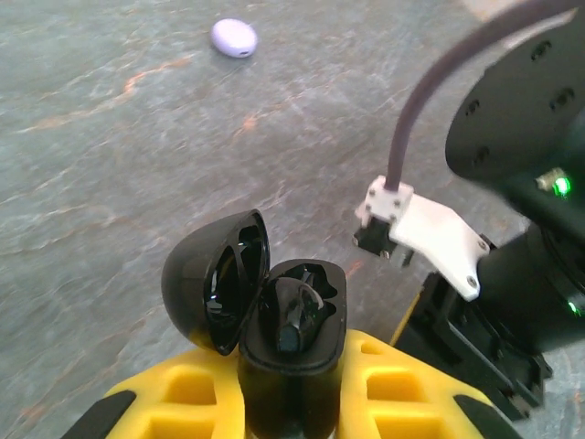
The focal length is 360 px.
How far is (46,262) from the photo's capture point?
23.1 cm

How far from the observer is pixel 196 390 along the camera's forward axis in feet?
0.230

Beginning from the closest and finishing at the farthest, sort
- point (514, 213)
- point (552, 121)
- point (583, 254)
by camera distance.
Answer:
point (552, 121)
point (583, 254)
point (514, 213)

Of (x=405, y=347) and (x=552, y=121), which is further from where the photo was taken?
(x=405, y=347)

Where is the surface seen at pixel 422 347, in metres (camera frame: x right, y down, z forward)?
(0.076, 0.072, 0.203)

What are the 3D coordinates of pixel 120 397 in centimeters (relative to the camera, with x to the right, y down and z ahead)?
(-2.9, 3.0, 6.1)

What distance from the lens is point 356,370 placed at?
2.70 inches

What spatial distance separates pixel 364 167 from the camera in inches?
14.39

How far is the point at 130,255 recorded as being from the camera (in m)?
0.249

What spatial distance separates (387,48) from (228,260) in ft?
1.710

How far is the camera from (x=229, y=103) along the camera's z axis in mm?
355

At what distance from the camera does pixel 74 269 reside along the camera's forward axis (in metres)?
0.233

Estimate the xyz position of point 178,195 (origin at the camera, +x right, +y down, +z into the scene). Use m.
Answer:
(-0.087, -0.020, 0.285)

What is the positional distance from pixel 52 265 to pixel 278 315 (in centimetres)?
22.2

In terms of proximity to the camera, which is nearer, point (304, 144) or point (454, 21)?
point (304, 144)

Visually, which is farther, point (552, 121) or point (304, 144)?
point (304, 144)

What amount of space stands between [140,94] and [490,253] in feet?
1.015

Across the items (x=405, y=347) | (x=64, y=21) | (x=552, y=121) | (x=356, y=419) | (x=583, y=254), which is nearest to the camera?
(x=356, y=419)

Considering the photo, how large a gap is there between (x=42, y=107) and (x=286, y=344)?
0.322 metres

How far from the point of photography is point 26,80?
0.977 feet

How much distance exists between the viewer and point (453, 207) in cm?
37.5

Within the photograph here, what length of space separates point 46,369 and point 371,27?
1.817ft

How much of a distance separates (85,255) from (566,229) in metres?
0.261
